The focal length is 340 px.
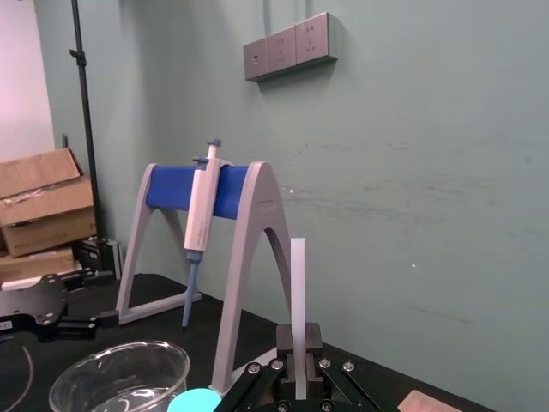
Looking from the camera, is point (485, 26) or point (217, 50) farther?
point (217, 50)

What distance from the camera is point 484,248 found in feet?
1.904

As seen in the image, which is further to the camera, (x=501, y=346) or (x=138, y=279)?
(x=138, y=279)

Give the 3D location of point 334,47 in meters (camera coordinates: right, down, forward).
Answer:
(0.119, -0.347, 0.712)

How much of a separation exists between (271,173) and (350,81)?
41.3cm

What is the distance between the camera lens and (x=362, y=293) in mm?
759

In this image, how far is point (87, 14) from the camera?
5.189 feet

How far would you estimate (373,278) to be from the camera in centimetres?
73.5

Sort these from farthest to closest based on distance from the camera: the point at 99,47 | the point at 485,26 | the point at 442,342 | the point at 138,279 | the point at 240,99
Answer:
the point at 99,47 → the point at 240,99 → the point at 138,279 → the point at 442,342 → the point at 485,26

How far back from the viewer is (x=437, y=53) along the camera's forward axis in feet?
1.933

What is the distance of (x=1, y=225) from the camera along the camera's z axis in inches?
57.60

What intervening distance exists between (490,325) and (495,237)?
0.159 meters

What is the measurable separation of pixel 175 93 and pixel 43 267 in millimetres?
1029

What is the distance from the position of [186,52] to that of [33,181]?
1.019 meters

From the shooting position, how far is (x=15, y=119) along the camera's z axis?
2066mm

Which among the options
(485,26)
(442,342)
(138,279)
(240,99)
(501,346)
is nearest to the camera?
(485,26)

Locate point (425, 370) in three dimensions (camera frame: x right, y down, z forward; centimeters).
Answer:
(30.0, 32.4, 68.3)

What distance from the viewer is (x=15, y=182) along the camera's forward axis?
1.505 metres

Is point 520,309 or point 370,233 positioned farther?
point 370,233

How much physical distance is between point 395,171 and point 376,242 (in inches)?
6.13

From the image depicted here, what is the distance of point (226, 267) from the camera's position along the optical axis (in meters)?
1.072

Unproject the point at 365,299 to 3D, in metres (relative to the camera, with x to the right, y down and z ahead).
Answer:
(0.197, 0.198, 0.755)

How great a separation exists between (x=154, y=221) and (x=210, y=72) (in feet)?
2.262
